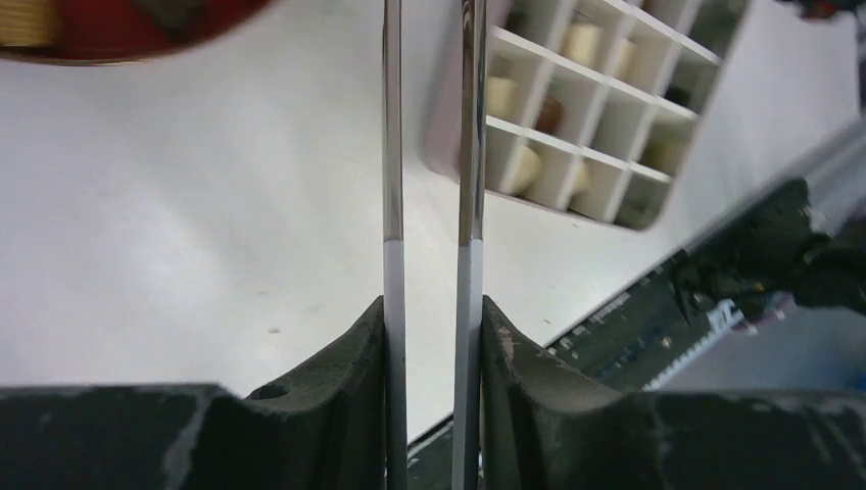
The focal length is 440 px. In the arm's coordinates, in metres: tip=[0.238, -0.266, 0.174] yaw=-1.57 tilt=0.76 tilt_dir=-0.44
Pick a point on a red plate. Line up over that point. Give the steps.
Red plate: at (109, 33)
Where the gripper would land: (344, 228)
Offset right in the picture ≈ -0.116 m
Offset up in the picture ≈ 0.112 m
Picture right, in the arm's axes = (cos(yaw), sin(yaw)) = (cos(-1.57), sin(-1.57)) = (0.001, -1.000)
Picture up, in the arm's axes = (-sin(yaw), cos(yaw)) = (1.000, 0.001)
Move = offset right × picture right + offset up × picture up = -0.116 × (0.001, -1.000) + 0.112 × (1.000, 0.001) = (0.112, 0.116) m
New position = tip + move = (0.238, -0.266) + (0.112, 0.116) = (0.350, -0.150) m
Length of the move = √(0.112² + 0.116²) = 0.161 m
Lined up to begin with (within 0.02 m)? 0.161 ≥ 0.02, so no
